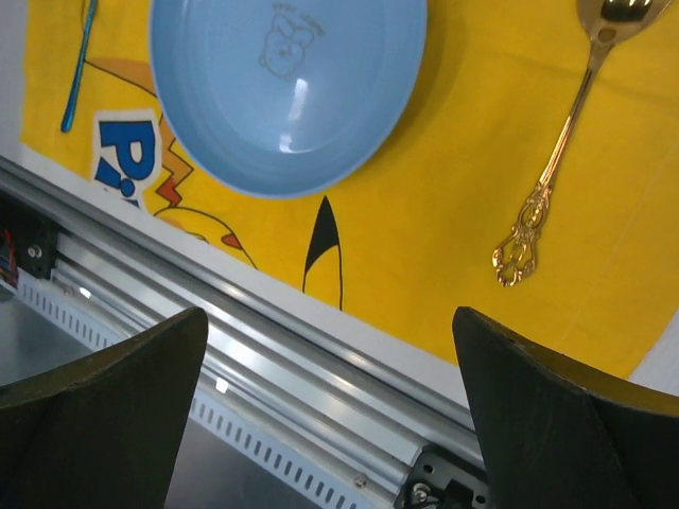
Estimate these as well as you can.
Input: Right or left: which way to slide the gripper toward the plate seen at <286, 85>? Answer in a sentence.
Output: Measured against the claw, the plate seen at <286, 85> lies left.
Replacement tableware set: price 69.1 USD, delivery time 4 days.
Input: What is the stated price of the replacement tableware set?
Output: 69.1 USD
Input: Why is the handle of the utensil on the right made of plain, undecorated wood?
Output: The handle is not plain wood; it is gold-coloured with an ornate, openwork end.
Input: Along the approach direction, how far is the plate seen at <286, 85> past the fingertips? Answer in a sentence.
Output: The along-axis distance from the fingertips to the plate seen at <286, 85> works out to 19.3 centimeters.
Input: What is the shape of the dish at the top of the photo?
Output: Round
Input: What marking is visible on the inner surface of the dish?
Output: A faint outline drawing of a cartoon character with small lettering is visible on it.
